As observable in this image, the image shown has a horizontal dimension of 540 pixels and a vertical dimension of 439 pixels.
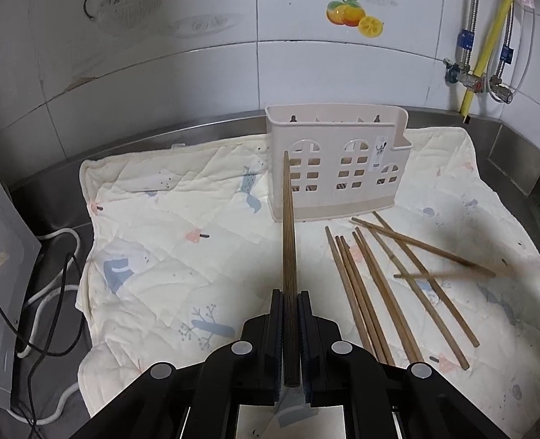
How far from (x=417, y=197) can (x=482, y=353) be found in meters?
0.273

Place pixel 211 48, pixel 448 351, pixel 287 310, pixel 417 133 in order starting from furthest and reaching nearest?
1. pixel 417 133
2. pixel 211 48
3. pixel 448 351
4. pixel 287 310

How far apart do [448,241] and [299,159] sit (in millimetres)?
247

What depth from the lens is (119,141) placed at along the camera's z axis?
0.332m

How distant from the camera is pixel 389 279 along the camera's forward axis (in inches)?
10.91

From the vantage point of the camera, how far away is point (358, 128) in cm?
26.3

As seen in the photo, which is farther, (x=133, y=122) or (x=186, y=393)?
(x=133, y=122)

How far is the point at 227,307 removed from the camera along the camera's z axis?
0.264 m

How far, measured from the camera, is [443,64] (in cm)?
34.9

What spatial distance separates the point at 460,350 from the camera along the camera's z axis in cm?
20.0

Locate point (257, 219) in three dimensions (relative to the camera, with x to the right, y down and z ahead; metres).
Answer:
(-0.017, -0.001, 0.358)

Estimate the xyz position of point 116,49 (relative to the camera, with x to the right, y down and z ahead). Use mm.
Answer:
(-209, -229, 247)

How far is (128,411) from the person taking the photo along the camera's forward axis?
48 mm

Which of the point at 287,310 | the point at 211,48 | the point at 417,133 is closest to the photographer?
the point at 287,310

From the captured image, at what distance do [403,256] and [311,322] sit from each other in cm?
25.9

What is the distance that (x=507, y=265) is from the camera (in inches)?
10.53

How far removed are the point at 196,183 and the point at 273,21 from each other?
25.8 cm

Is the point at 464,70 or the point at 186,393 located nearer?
the point at 186,393

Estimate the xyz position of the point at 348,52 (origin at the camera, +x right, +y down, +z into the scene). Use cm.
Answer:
(11.5, -25.9, 32.5)

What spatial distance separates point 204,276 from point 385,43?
0.439 meters

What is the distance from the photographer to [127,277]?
0.286m

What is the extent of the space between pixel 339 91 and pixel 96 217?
428 millimetres
